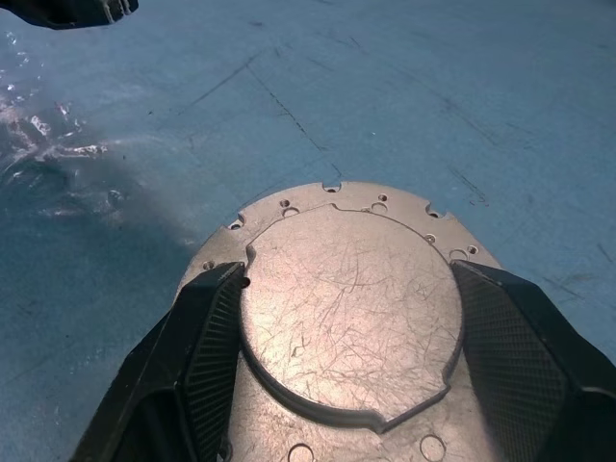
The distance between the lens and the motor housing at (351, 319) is 0.091 m.
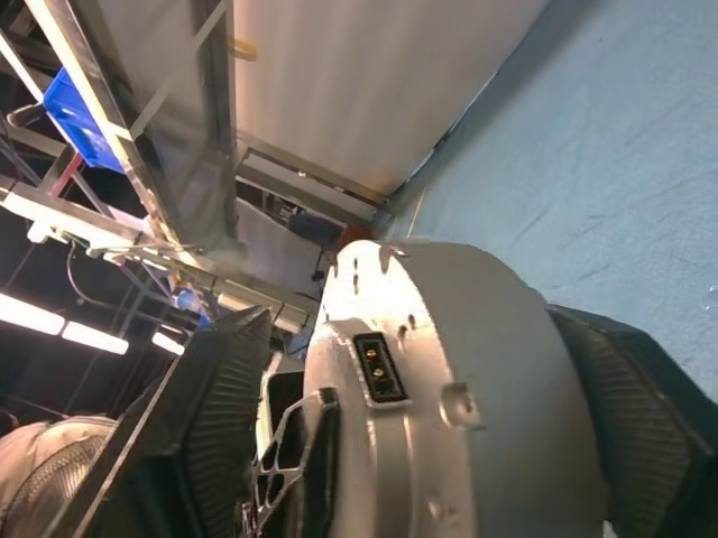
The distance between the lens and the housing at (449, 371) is 0.066 m.
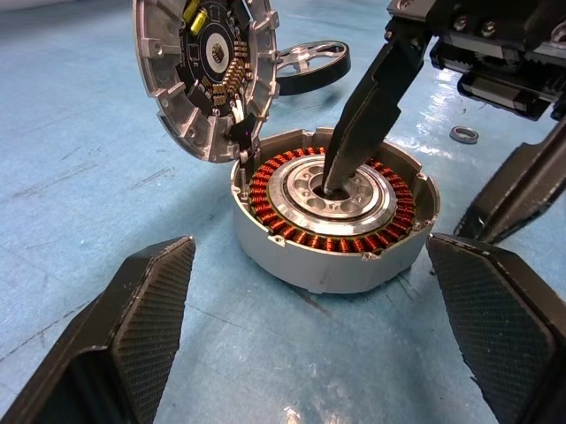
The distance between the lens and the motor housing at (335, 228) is 0.143 m.
